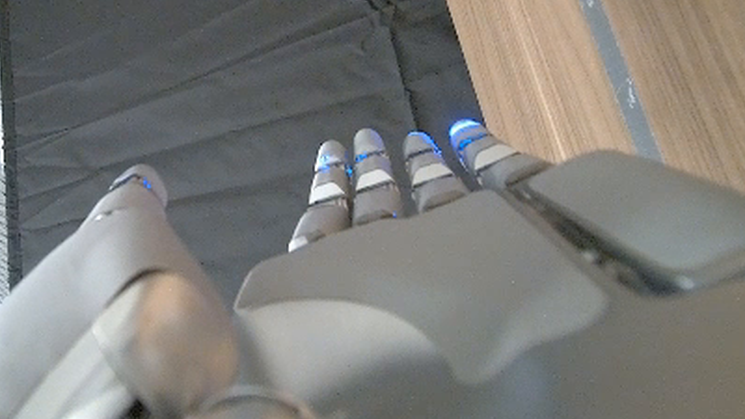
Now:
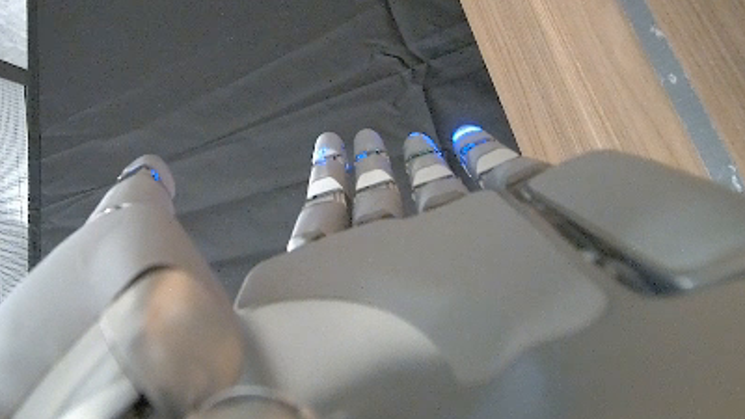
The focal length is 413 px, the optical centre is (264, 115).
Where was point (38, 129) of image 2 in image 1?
[10, 70]
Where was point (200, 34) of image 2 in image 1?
out of view
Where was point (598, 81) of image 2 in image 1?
[533, 12]
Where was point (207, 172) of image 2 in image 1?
[180, 112]
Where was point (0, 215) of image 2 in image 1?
out of view
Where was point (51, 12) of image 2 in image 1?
out of view
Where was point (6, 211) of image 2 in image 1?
out of view
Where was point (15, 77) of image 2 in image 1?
out of view
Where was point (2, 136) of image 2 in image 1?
out of view
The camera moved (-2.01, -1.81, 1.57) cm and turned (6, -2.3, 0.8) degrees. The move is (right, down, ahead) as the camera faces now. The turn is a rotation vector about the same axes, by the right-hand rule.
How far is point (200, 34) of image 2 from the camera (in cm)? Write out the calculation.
In image 1: out of view, so can't triangulate
Depth by eye ≈ 78.2 cm
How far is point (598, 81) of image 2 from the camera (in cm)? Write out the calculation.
In image 1: (533, 12)
Lens distortion: small, but non-square pixels can throw off triangulation
Depth by eye ≈ 26.8 cm
